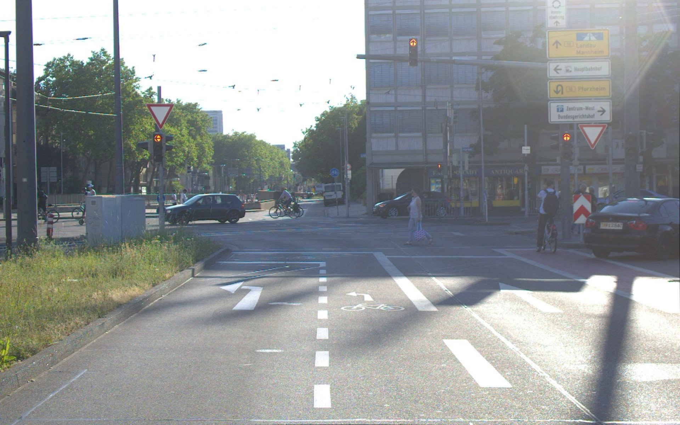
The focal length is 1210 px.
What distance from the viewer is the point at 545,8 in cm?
7693

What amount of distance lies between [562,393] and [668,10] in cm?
7153

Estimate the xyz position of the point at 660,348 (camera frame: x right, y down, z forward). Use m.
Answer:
(3.18, 1.37, 11.98)

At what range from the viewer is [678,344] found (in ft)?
40.4

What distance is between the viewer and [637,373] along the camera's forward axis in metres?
10.3

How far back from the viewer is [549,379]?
10052mm

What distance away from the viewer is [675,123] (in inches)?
2856

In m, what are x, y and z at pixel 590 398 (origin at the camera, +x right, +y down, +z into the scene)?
(1.89, 1.42, 9.09)

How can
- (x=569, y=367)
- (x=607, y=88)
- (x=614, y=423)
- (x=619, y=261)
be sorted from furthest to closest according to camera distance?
(x=607, y=88), (x=619, y=261), (x=569, y=367), (x=614, y=423)

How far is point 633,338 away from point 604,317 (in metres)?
2.18

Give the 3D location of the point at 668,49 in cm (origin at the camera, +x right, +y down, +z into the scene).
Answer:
(1940, -926, 7114)

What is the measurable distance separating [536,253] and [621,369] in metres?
18.4

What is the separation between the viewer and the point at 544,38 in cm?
7137

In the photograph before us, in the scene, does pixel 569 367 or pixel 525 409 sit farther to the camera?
pixel 569 367

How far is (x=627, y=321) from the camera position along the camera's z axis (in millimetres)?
14580

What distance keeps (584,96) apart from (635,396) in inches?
1085

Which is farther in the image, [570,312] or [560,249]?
[560,249]

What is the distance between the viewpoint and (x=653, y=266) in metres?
24.8

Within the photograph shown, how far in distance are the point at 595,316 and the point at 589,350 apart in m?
3.28

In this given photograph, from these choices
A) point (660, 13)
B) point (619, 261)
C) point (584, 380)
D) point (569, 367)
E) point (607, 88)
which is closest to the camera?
point (584, 380)

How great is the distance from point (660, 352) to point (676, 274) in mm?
11403

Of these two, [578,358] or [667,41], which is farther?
[667,41]

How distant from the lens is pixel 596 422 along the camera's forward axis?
8159 mm
